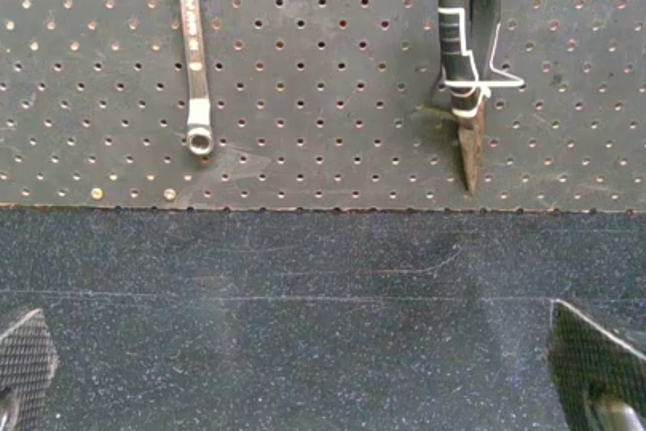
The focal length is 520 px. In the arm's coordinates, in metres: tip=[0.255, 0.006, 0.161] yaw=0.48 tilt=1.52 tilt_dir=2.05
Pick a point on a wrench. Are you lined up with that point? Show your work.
Wrench: at (190, 8)
Spot straight below the gripper: below the image
Error right in the image: about -0.072 m
Error up in the image: about 0.238 m
Image right, in the arm's axes = (cos(yaw), sin(yaw)) = (cos(0.48), sin(0.48)) = (0.887, 0.462)
Image up, in the arm's axes = (-sin(yaw), cos(yaw)) = (-0.462, 0.887)
Move = error right * image right + error up * image up = -0.072 * (0.887, 0.462) + 0.238 * (-0.462, 0.887) = (-0.174, 0.178) m
New position = tip + move = (0.255, 0.006) + (-0.174, 0.178) = (0.081, 0.184) m
Distance to move = sqrt((-0.174)^2 + 0.178^2) = 0.249 m
Lined up (within 0.02 m)? 0.249 >= 0.02, so no
